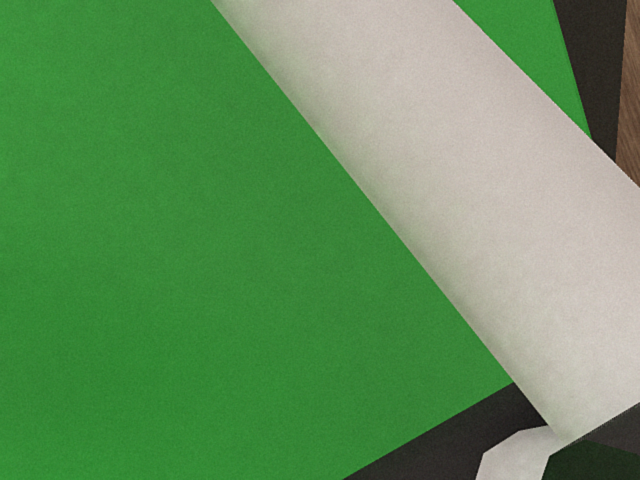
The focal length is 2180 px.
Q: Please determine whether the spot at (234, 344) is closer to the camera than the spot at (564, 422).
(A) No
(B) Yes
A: A
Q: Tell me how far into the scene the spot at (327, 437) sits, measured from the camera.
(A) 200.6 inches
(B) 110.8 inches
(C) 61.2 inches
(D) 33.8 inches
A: D
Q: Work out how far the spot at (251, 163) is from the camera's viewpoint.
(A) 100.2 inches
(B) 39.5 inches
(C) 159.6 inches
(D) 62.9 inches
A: B
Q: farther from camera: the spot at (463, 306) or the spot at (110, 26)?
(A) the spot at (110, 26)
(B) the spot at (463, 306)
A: A
